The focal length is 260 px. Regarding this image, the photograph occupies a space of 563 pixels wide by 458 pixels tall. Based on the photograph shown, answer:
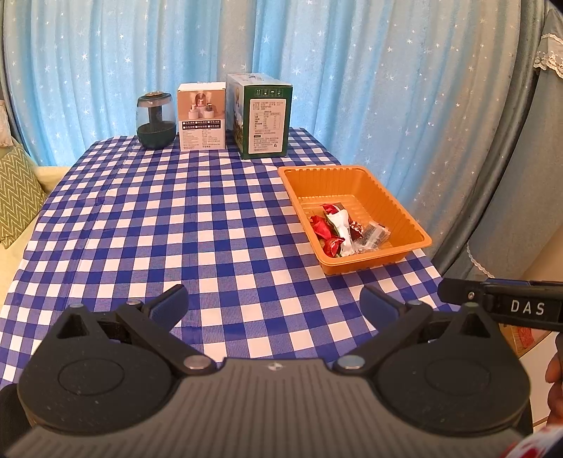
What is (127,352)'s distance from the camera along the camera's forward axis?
2.24 inches

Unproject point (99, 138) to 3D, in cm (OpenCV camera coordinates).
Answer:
(-81.9, -39.4, 98.3)

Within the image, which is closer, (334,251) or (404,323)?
(404,323)

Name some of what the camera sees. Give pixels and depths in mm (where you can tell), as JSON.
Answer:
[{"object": "white carton", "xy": [201, 116], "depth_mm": 665}, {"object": "green carton", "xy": [265, 120], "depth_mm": 637}, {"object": "blue-and-white checked bench", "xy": [176, 226], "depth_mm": 469}, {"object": "dark glass jar", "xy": [156, 120]}]

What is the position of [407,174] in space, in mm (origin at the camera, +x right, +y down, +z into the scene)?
(620, -229, 1107)

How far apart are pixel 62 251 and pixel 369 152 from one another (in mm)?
1088

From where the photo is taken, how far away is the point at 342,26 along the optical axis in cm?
74.9

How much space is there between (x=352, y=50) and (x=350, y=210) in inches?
25.96

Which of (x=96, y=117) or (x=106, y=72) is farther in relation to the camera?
(x=96, y=117)

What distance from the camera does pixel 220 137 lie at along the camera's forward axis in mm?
713

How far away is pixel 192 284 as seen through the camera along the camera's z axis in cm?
37.4

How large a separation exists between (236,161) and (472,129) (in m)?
1.055

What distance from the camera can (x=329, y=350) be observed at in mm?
309

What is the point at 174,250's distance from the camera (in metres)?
0.423

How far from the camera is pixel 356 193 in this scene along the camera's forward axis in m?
0.591

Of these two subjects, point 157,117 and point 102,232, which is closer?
point 102,232

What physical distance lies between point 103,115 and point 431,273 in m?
1.314

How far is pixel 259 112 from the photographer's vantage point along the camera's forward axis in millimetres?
620
